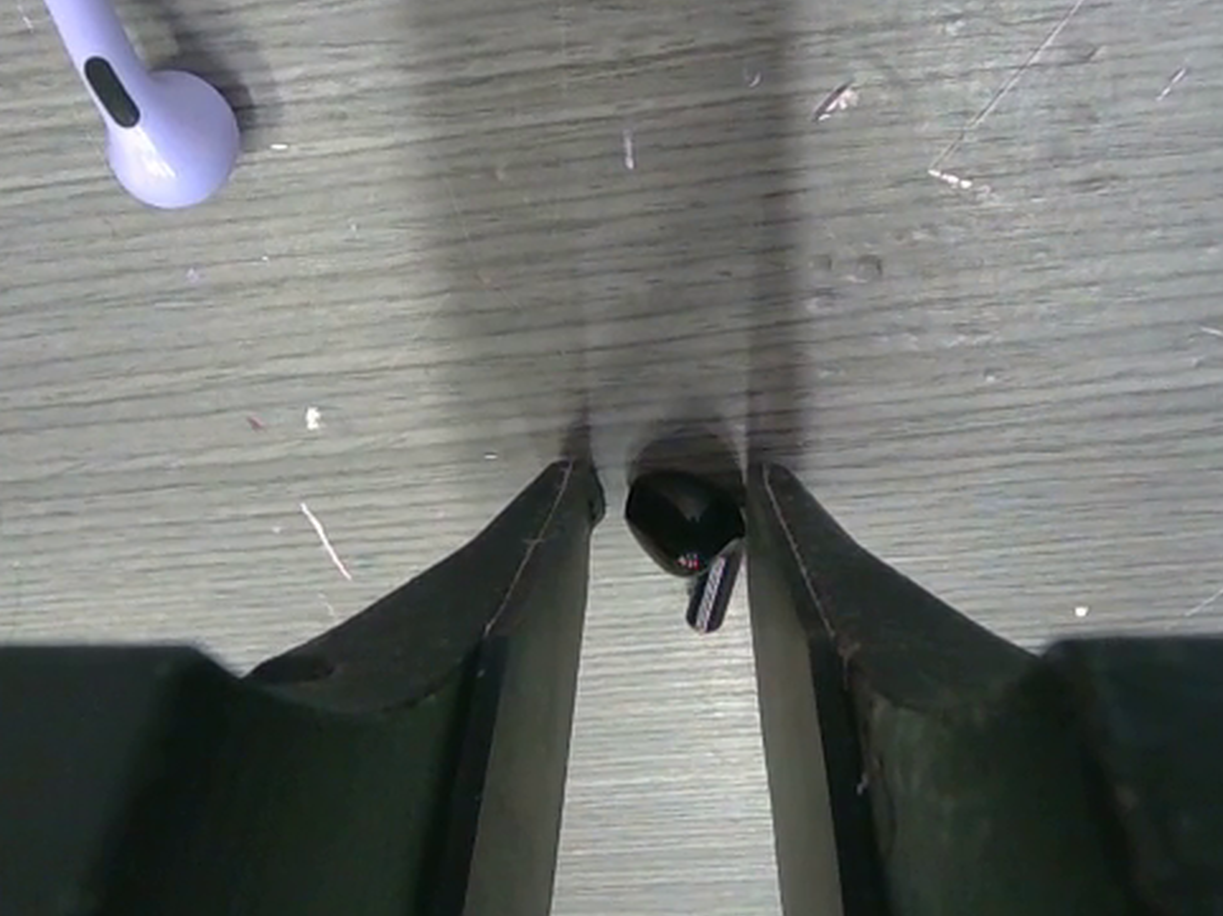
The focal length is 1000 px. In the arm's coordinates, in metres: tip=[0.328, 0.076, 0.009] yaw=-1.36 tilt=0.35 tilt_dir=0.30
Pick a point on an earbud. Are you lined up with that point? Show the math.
Earbud: at (171, 123)
Spot straight below the gripper: (665, 482)
Gap right in the image: about -0.053 m
Gap up in the image: about 0.059 m
Image right, in the arm's axes = (cos(yaw), sin(yaw)) = (cos(-1.36), sin(-1.36)) = (0.209, -0.978)
Image up, in the arm's axes = (-sin(yaw), cos(yaw)) = (0.978, 0.209)
Move = gap right * image right + gap up * image up = -0.053 * (0.209, -0.978) + 0.059 * (0.978, 0.209) = (0.047, 0.064) m
New position = tip + move = (0.328, 0.076) + (0.047, 0.064) = (0.375, 0.140) m
Length of the move = sqrt(0.047^2 + 0.064^2) = 0.079 m
Lined up (within 0.02 m)? 0.079 >= 0.02, so no
